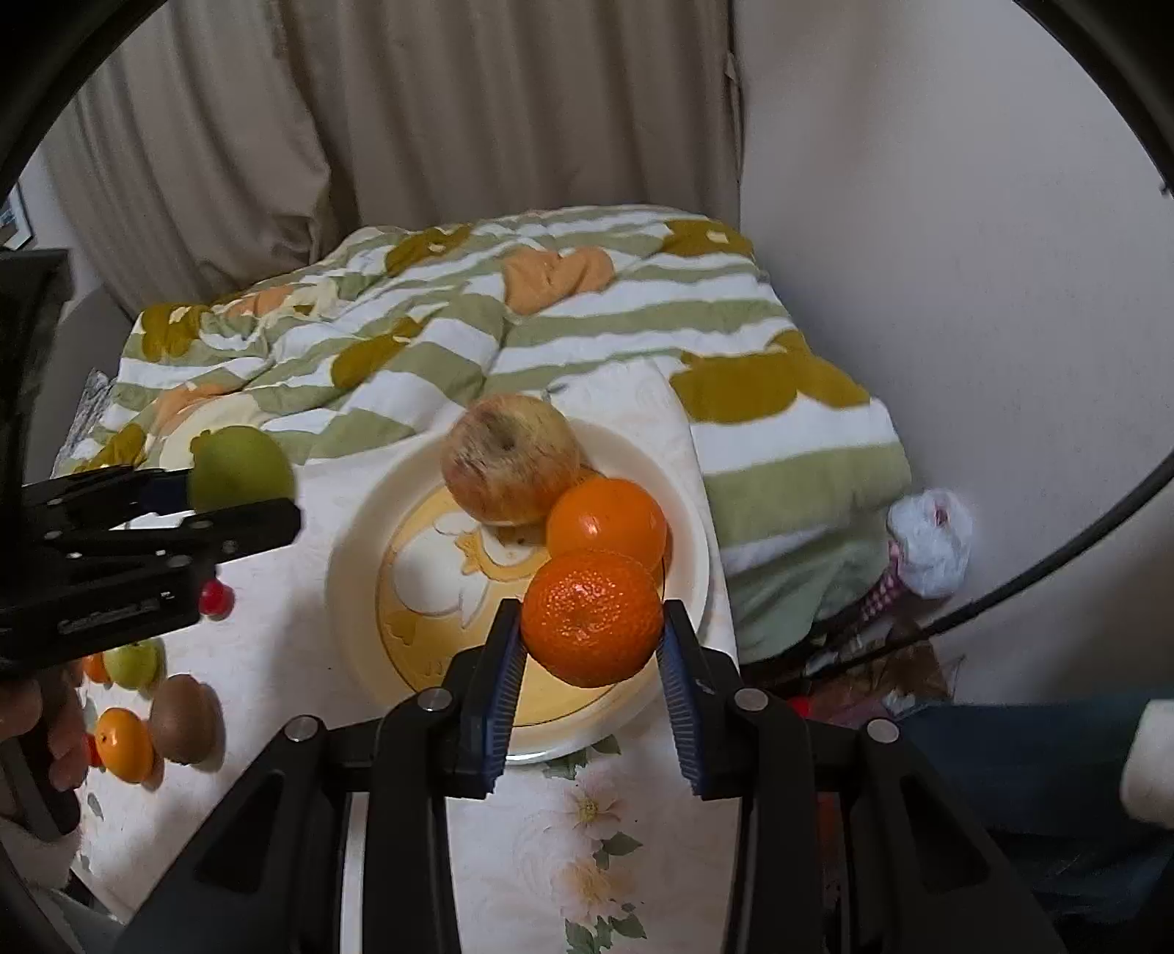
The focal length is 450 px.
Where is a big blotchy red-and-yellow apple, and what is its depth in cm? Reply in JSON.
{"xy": [511, 459], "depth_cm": 21.4}
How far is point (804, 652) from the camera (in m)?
0.751
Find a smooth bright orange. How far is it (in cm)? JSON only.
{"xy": [606, 523], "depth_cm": 20.6}
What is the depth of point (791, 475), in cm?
41.0
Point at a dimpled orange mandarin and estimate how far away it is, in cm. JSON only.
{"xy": [591, 618], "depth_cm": 10.0}
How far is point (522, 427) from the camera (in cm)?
22.1
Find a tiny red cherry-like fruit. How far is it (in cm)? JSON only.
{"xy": [215, 599], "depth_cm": 23.1}
